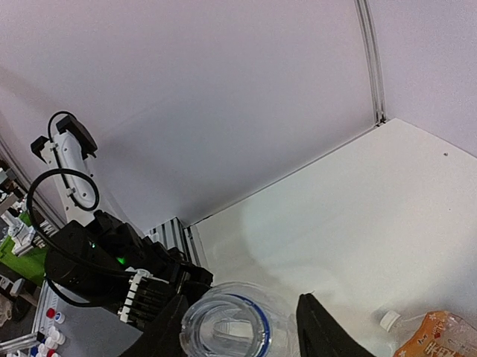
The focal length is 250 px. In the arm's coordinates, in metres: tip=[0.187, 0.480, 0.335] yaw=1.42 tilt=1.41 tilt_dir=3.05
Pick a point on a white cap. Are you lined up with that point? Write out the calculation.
White cap: pixel (386, 323)
Going straight down, the gripper lands: below the picture
Error right in the picture ≈ 0.109 m
Error up in the picture ≈ 0.067 m
Picture right, in the arm's axes = (cos(yaw), sin(yaw)) = (cos(1.42), sin(1.42)) = (0.150, 0.989)
Picture up, in the arm's axes = (-sin(yaw), cos(yaw)) = (-0.989, 0.150)
Move = error right × picture right + error up × picture up = 0.109 × (0.150, 0.989) + 0.067 × (-0.989, 0.150) = (-0.050, 0.118) m
Goal = tip + move = (0.187, 0.480) + (-0.050, 0.118) = (0.137, 0.598) m
Length of the move = √((-0.050)² + 0.118²) = 0.128 m
Lined up (within 0.02 m)? 0.128 ≥ 0.02, so no
